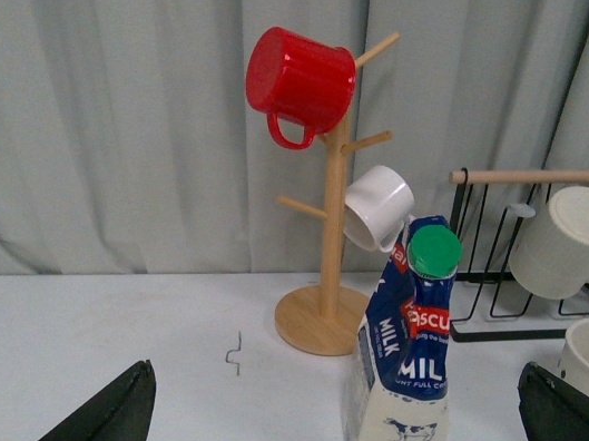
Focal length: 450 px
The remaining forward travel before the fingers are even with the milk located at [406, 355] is 132 mm.
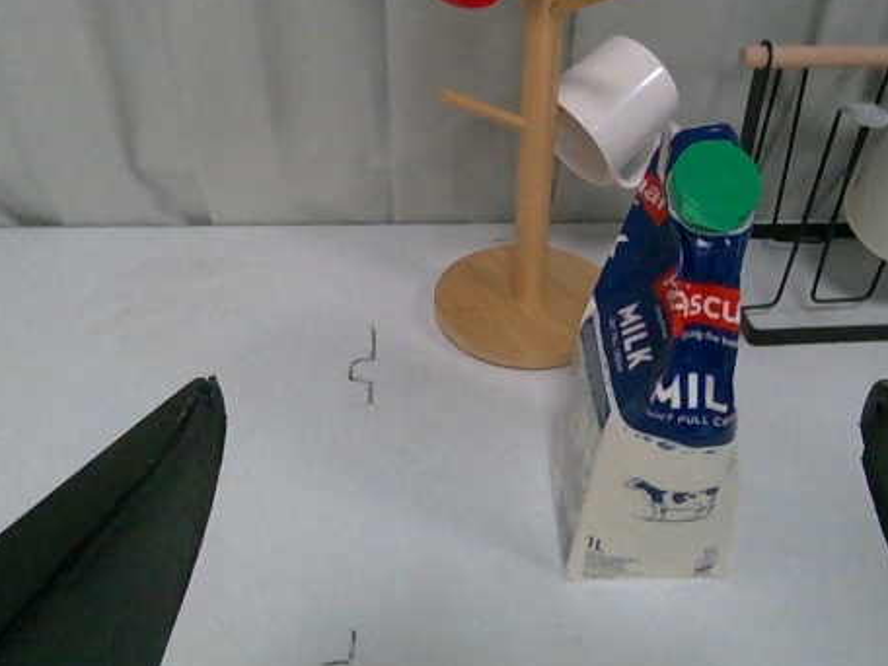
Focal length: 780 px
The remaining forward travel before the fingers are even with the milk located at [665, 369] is 133 mm.
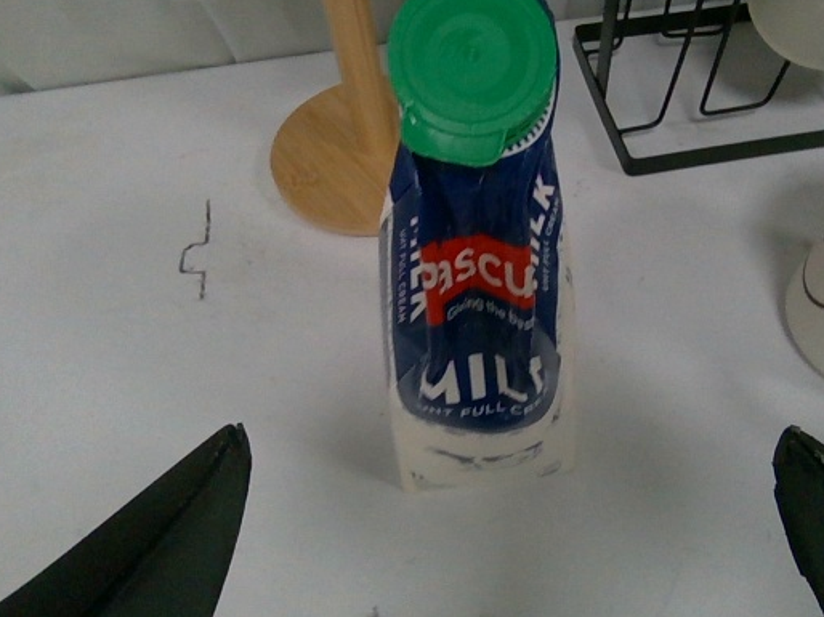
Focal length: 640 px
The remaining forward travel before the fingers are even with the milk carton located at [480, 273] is 40 mm.
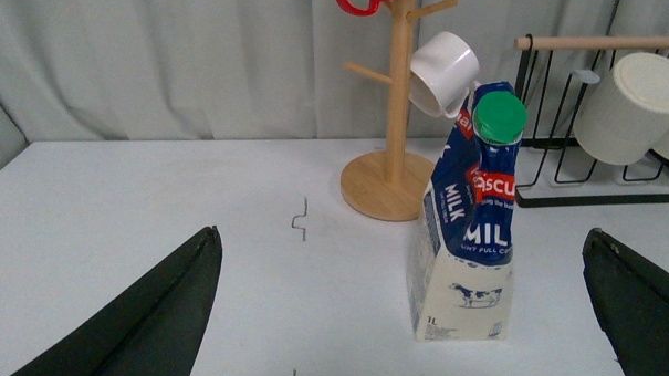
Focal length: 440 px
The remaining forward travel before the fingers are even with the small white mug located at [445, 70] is 341 mm.
